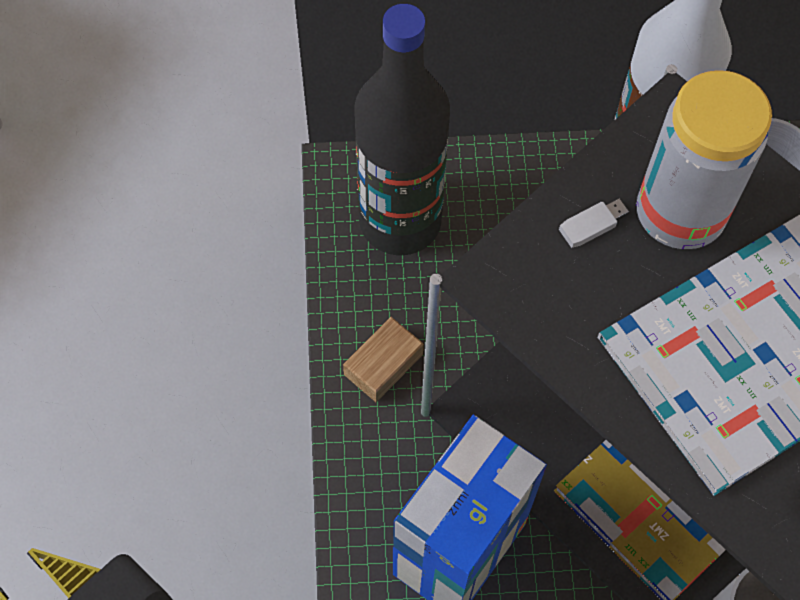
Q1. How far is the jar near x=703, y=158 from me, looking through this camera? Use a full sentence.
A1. The distance between the lens and the jar near x=703, y=158 is 80.7 cm.

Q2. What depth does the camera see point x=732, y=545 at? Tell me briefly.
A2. The camera is separated from point x=732, y=545 by 82.6 cm.

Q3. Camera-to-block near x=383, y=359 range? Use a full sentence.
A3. Relative to the camera, the block near x=383, y=359 sits at a depth of 113.5 cm.

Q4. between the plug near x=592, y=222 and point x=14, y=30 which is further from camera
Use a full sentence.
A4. Between the plug near x=592, y=222 and point x=14, y=30, the one lying at greater depth is point x=14, y=30.

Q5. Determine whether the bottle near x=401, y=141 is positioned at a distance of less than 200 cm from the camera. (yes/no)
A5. Yes

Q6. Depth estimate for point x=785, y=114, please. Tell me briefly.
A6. The camera sees point x=785, y=114 at a depth of 185.1 cm.

